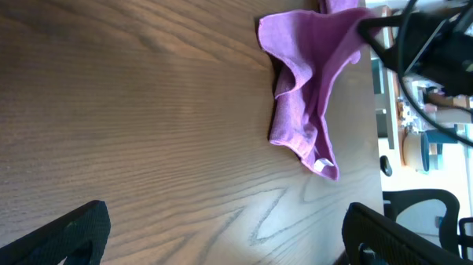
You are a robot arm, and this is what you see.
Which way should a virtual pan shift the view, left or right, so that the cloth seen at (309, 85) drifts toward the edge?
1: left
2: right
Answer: 1
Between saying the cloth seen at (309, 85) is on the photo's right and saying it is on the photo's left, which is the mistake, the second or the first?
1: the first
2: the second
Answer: 2
